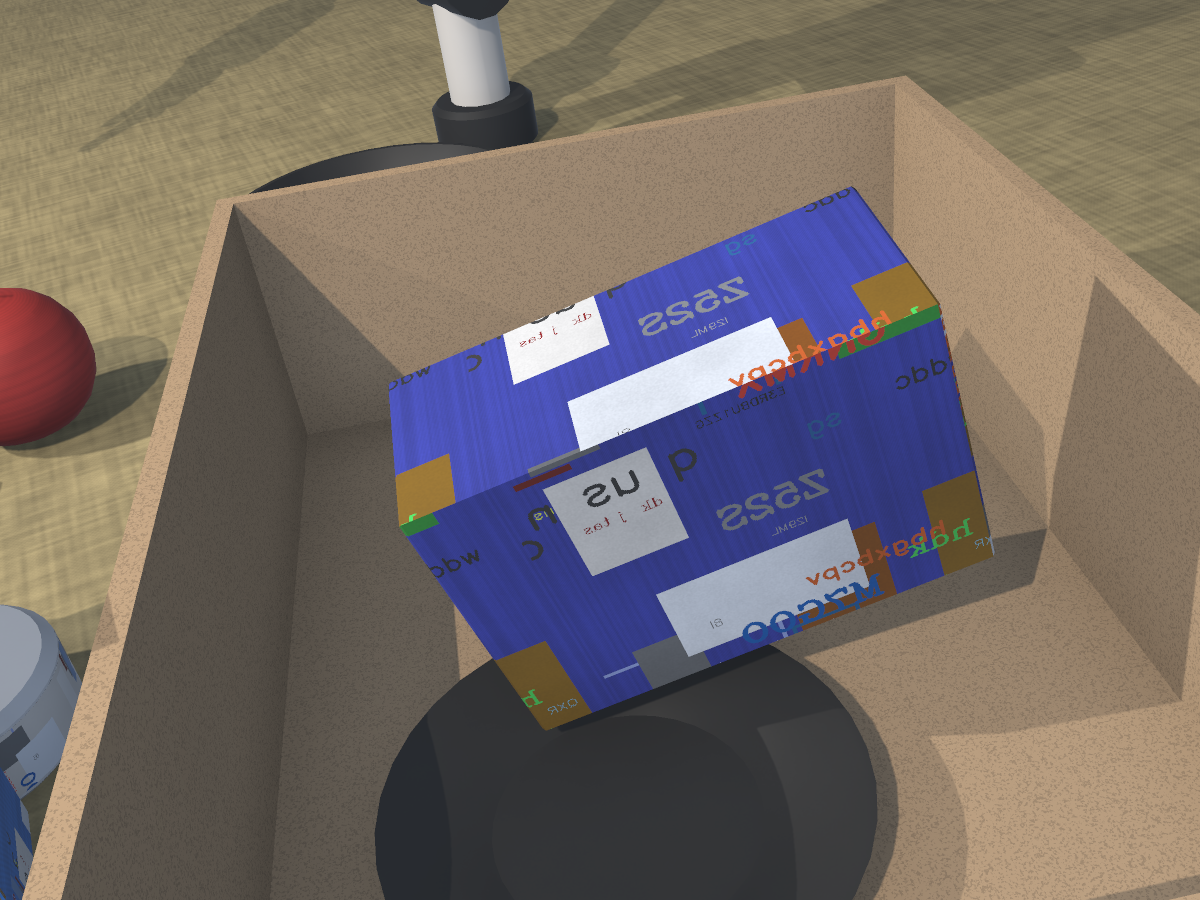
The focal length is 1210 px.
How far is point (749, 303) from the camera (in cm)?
32.9
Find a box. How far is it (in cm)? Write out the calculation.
Pixel: (693, 461)
Opposite edges: (436, 578), (951, 358)
Size in pixels = sqrt((951 - 436)**2 + (578 - 358)**2) = 560 px
Real size ~ 14.9 cm
Distance = focal length * real size / size in pixels = 1210 * 14.9 / 560 = 32.2 cm
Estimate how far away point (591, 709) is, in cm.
37.9
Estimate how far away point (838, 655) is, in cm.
40.9
